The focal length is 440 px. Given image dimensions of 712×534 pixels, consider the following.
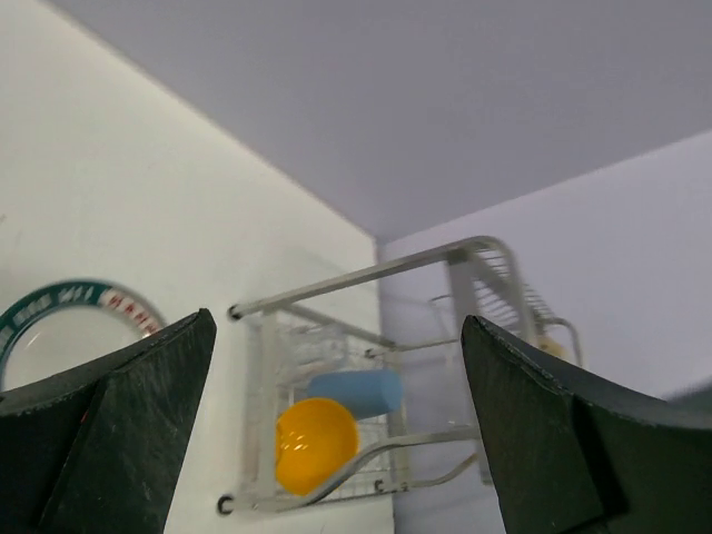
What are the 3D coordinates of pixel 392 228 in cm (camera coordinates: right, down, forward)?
(9.5, -10.4, 109.8)

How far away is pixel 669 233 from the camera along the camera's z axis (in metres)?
0.804

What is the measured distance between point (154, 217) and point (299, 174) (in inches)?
13.97

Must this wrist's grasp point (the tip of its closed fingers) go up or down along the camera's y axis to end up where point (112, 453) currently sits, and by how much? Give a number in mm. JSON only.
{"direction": "down", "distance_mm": 20}

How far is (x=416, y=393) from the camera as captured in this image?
3.126ft

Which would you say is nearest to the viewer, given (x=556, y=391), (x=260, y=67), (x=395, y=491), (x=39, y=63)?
(x=556, y=391)

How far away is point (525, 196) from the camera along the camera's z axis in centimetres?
98.0

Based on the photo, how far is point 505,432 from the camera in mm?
109

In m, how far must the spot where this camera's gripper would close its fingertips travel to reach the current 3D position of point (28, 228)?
0.456

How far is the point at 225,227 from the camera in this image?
694 mm

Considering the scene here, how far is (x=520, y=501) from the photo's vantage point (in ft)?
0.326

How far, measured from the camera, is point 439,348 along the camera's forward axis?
3.124ft

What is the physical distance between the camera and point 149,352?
105mm

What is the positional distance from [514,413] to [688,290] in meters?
0.861

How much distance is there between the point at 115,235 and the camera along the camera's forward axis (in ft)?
1.747

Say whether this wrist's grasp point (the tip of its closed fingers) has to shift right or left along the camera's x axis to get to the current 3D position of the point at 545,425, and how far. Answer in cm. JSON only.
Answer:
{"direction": "right", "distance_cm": 4.4}

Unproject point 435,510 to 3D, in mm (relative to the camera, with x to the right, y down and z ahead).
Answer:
(163, 483, 869)

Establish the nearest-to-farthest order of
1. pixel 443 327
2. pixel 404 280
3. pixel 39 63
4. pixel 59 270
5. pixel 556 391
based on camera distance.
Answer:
pixel 556 391, pixel 59 270, pixel 39 63, pixel 443 327, pixel 404 280

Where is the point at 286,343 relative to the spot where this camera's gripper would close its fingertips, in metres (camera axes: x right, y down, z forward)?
(-0.092, 0.088, 0.482)

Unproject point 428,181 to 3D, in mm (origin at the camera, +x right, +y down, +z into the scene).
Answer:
(158, -187, 926)

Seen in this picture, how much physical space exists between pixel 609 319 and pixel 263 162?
717mm

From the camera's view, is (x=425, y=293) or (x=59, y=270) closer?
(x=59, y=270)

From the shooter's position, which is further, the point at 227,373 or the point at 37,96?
the point at 227,373

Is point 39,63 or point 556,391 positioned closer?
point 556,391

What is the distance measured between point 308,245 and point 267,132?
0.229 meters

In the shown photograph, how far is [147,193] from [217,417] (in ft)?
1.046

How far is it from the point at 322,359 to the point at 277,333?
0.076 metres
